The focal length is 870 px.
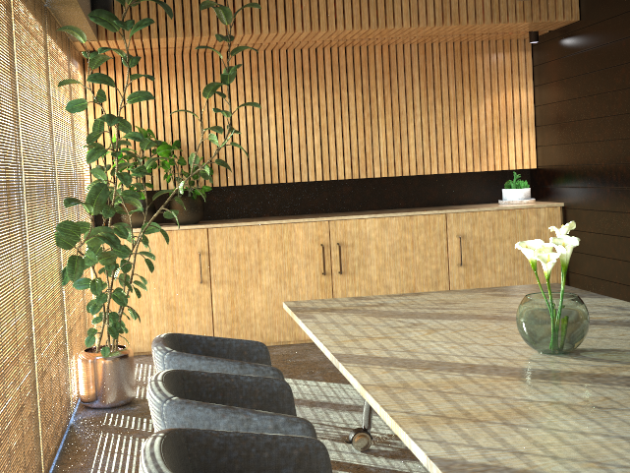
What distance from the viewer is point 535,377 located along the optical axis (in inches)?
133

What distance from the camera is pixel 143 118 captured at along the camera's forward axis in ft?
29.8

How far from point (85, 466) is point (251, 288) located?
3.64 m

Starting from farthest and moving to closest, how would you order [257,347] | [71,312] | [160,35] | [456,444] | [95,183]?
[160,35]
[71,312]
[95,183]
[257,347]
[456,444]

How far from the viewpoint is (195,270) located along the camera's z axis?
8691 millimetres

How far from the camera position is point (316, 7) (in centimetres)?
820

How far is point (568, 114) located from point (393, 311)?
481 centimetres

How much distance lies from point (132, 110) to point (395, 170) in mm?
2942

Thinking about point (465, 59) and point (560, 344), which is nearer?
point (560, 344)

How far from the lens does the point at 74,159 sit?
24.7ft

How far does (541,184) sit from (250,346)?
587 cm

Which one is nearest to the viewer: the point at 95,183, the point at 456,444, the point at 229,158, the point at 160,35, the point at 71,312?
the point at 456,444

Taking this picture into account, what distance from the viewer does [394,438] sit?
226 inches

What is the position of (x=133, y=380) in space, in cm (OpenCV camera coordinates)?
(-143, 113, 681)

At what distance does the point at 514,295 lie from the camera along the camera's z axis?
542 cm

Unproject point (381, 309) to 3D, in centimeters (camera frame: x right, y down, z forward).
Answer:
(38, 42, 512)

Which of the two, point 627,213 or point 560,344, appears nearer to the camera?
point 560,344

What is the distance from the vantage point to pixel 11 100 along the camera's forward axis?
4.58 metres

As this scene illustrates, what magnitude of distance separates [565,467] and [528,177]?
7.96 metres

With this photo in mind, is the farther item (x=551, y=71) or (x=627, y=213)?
(x=551, y=71)

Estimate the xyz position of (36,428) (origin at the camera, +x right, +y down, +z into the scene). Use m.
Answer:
(-1.56, 1.08, 4.81)

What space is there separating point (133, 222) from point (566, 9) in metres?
4.74

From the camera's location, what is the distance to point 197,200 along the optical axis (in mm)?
8840
